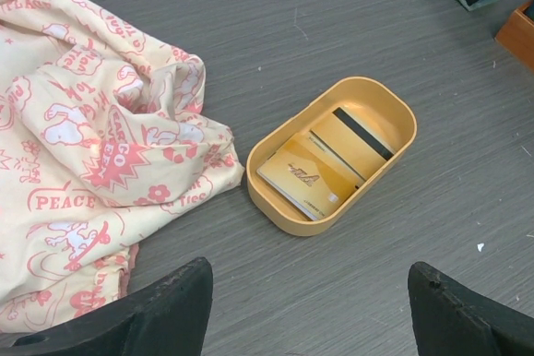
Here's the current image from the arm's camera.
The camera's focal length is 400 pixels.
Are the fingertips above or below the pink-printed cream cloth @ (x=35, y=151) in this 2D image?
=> In the 2D image, the fingertips are below the pink-printed cream cloth @ (x=35, y=151).
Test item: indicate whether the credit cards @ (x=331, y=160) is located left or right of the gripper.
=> I'd say right.
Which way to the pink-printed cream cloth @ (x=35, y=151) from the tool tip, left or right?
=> I'm going with left.
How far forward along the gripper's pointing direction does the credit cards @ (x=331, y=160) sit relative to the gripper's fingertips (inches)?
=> 9.1 inches in the pointing direction.
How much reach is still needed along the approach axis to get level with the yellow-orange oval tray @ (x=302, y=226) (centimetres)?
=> About 14.6 centimetres along the axis.
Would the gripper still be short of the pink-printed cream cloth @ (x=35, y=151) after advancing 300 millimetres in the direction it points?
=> No.
